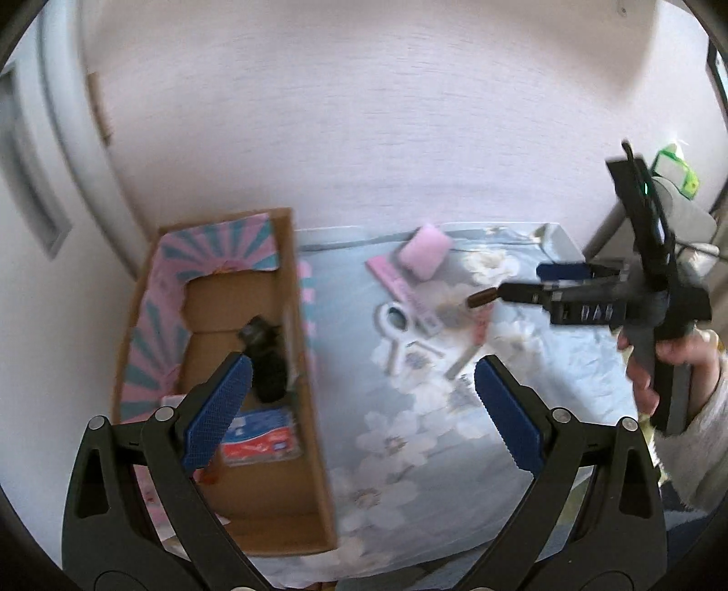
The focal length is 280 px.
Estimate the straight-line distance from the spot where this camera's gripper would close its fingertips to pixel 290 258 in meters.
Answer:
0.173

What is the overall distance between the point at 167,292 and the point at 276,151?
20.3cm

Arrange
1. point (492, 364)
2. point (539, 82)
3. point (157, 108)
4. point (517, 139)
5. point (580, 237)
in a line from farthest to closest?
point (580, 237) > point (517, 139) > point (539, 82) > point (157, 108) > point (492, 364)

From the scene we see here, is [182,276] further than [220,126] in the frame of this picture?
Yes

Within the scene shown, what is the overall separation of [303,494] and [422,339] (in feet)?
0.752

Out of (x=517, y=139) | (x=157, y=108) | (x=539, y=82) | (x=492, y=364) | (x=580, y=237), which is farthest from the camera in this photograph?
(x=580, y=237)

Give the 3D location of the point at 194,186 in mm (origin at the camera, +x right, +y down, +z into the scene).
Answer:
(-198, -116, 276)

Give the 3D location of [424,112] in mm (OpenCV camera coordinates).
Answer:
(69, -190, 266)

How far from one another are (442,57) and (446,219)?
0.246 meters

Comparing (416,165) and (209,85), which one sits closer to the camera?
(209,85)

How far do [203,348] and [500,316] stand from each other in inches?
15.67

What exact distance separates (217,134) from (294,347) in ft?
0.760

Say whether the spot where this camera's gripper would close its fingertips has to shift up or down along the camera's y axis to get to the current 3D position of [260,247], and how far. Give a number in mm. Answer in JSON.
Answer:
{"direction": "up", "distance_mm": 79}

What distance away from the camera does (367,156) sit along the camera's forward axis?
0.991 feet

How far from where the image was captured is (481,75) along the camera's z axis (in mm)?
228

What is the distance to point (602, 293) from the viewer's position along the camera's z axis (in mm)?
122

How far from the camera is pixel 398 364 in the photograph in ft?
1.045

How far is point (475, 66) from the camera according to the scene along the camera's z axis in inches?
8.62

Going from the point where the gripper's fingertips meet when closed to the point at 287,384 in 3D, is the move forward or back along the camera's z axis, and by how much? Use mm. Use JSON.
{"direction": "forward", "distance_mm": 134}

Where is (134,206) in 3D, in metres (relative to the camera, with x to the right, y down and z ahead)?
(-0.293, -0.100, 0.263)

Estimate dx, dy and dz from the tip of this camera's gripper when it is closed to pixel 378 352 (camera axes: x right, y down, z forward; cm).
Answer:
(1.9, 4.6, 19.6)

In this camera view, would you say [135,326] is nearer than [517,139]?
Yes

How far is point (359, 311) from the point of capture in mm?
358

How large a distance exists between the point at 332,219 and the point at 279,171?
0.102 m

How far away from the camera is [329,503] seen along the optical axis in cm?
14.3

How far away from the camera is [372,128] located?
27.4cm

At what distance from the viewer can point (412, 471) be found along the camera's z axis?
0.242 metres
